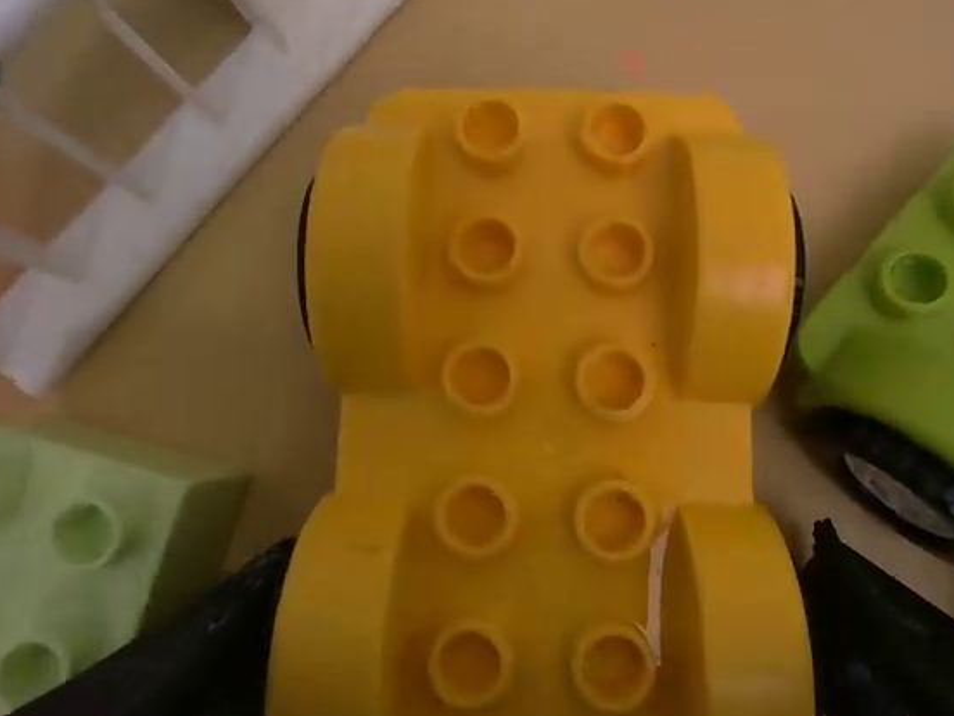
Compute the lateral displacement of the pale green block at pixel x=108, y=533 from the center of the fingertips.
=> 2.1 inches left
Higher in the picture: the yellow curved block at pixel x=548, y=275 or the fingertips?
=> the yellow curved block at pixel x=548, y=275
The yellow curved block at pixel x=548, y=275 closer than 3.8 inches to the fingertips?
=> yes
